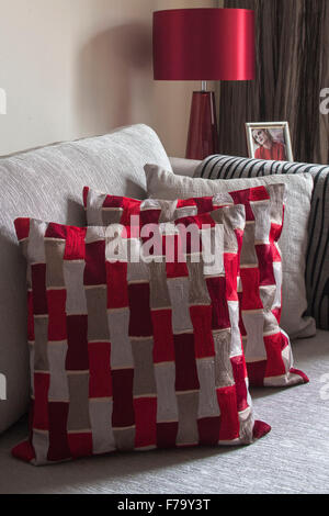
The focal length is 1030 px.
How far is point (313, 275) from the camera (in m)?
2.558
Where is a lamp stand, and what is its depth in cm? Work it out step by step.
Position in the image: (203, 125)
Edges: (201, 158), (205, 81)
Size in the image = √((205 − 201)² + (158 − 81)²) = 77 px
Physical size ≈ 25.6 cm
Depth = focal length × physical size ÷ size in the image = 1030 × 25.6 ÷ 77 = 342.4 cm
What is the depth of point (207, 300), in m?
2.130
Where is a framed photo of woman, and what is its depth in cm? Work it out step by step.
Position in the image: (269, 141)
Edges: (246, 131), (292, 150)
Size in the image = √((292 − 246)² + (150 − 131)²) = 50 px
Physical size ≈ 16.5 cm
Depth = focal length × physical size ÷ size in the image = 1030 × 16.5 ÷ 50 = 339.9 cm
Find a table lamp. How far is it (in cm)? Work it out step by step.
Position in the image: (203, 60)
Edges: (201, 158), (205, 9)
Size in the image = √((205 − 201)² + (158 − 9)²) = 149 px
Physical size ≈ 46.5 cm
Depth = focal length × physical size ÷ size in the image = 1030 × 46.5 ÷ 149 = 321.4 cm
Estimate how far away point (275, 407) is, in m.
2.273
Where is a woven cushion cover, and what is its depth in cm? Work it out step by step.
Position in the image: (129, 347)
Edges: (15, 226), (250, 441)
Size in the image = √((250 − 15)² + (441 − 226)²) = 319 px
Physical size ≈ 65.4 cm
Depth = focal length × physical size ÷ size in the image = 1030 × 65.4 ÷ 319 = 211.2 cm
